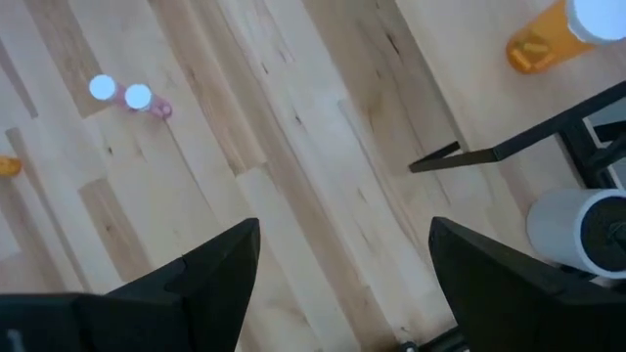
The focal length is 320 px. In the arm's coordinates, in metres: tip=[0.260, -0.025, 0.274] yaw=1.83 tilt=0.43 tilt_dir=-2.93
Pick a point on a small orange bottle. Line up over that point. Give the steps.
Small orange bottle: pixel (10, 162)
Spot straight below the gripper: (319, 209)
Gap right in the picture ≈ -0.361 m
Gap up in the picture ≈ 0.054 m
Picture right, in the arm's axes = (cos(yaw), sin(yaw)) = (cos(1.83), sin(1.83)) = (-0.256, 0.967)
Picture up, in the arm's axes = (-sin(yaw), cos(yaw)) = (-0.967, -0.256)
Move = gap right × picture right + gap up × picture up = -0.361 × (-0.256, 0.967) + 0.054 × (-0.967, -0.256) = (0.040, -0.363) m
New position = tip + move = (0.260, -0.025) + (0.040, -0.363) = (0.300, -0.388) m
Distance to move = √(0.040² + (-0.363)²) = 0.365 m
Lined up to begin with (within 0.02 m)? 0.365 ≥ 0.02, so no
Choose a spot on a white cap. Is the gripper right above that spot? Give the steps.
White cap: pixel (138, 96)
Spot straight below the gripper: (319, 209)
Gap right in the picture ≈ -0.191 m
Gap up in the picture ≈ 0.119 m
Picture right, in the arm's axes = (cos(yaw), sin(yaw)) = (cos(1.83), sin(1.83)) = (-0.256, 0.967)
Picture up, in the arm's axes = (-sin(yaw), cos(yaw)) = (-0.967, -0.256)
Move = gap right × picture right + gap up × picture up = -0.191 × (-0.256, 0.967) + 0.119 × (-0.967, -0.256) = (-0.066, -0.215) m
New position = tip + move = (0.260, -0.025) + (-0.066, -0.215) = (0.194, -0.240) m
Distance to move = √((-0.066)² + (-0.215)²) = 0.225 m
Lined up (within 0.02 m)? 0.225 ≥ 0.02, so no
